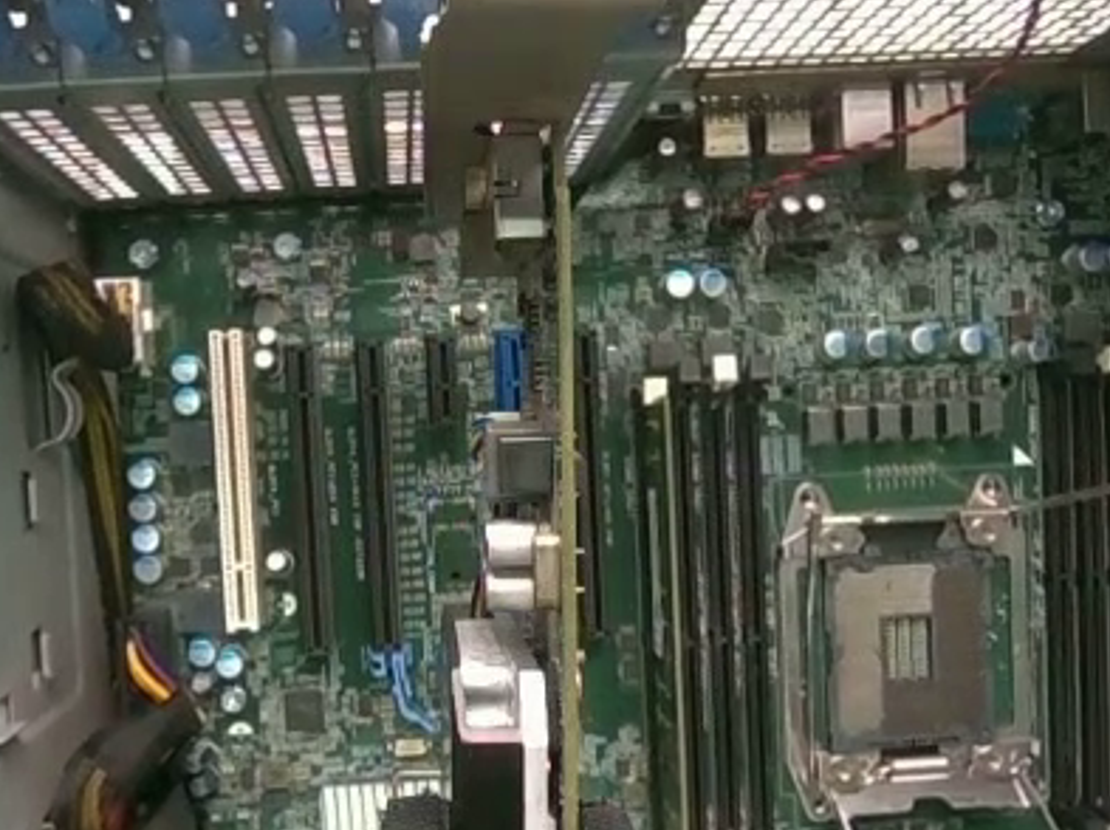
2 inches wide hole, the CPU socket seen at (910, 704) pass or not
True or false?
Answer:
False.
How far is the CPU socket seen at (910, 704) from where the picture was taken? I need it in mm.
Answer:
About 335 millimetres.
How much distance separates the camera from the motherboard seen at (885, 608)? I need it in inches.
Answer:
About 13 inches.
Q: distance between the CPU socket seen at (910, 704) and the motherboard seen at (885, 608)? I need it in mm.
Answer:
About 30 millimetres.
